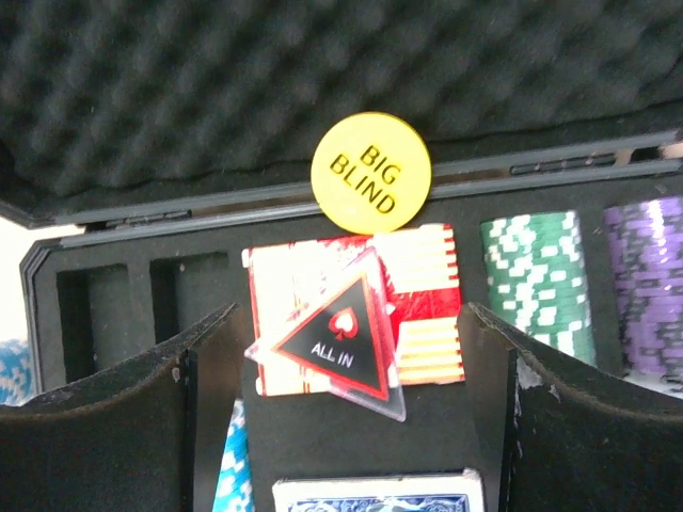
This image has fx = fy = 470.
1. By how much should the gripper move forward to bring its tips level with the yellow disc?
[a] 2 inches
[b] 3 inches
b
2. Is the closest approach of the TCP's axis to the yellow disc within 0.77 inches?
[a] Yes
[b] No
a
